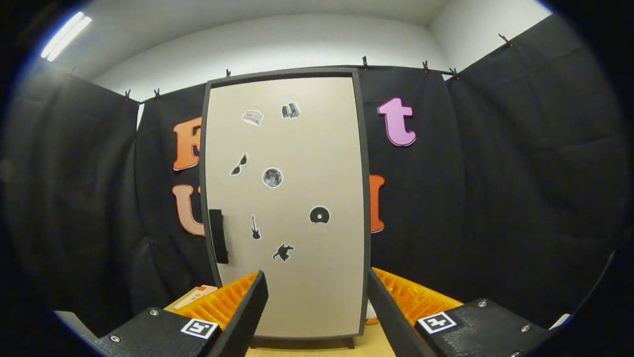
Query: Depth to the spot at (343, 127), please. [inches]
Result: 17.6 inches
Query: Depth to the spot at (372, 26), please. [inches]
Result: 50.1 inches
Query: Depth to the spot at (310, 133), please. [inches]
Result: 17.6 inches
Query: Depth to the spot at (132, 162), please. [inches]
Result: 37.7 inches
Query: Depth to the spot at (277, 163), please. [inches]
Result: 17.5 inches
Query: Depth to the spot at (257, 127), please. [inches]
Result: 17.7 inches
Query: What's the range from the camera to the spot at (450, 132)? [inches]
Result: 37.7 inches
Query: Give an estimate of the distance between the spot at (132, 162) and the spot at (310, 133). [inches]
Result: 47.4 inches
